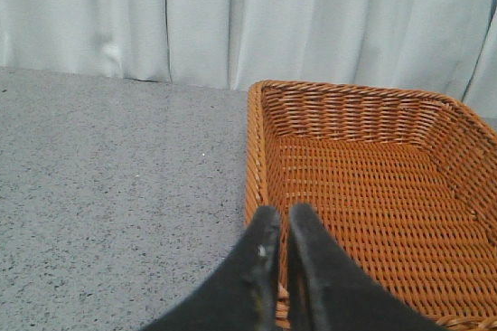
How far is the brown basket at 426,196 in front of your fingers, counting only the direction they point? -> 27.2 centimeters
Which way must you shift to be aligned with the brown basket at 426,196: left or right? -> Right
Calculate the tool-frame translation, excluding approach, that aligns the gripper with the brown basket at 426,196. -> Right 13.8 centimeters and down 13.2 centimeters
